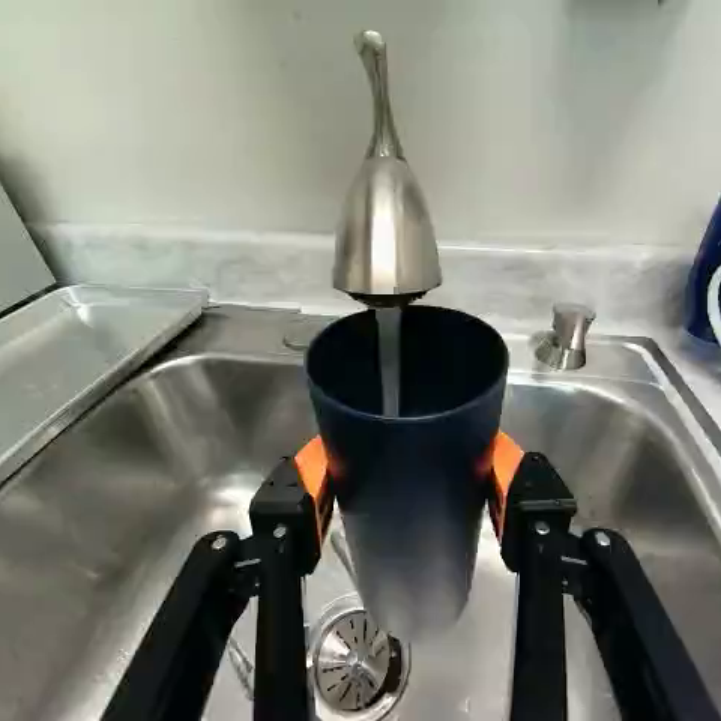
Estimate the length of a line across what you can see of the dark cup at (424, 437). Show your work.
Real span ≈ 14.5 cm
Endpoints: (401, 343), (465, 604)
Apparent span = √((465 − 401)² + (604 − 343)²) = 269 px
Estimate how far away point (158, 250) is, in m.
0.476
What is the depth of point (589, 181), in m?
0.389
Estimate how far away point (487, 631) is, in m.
0.381
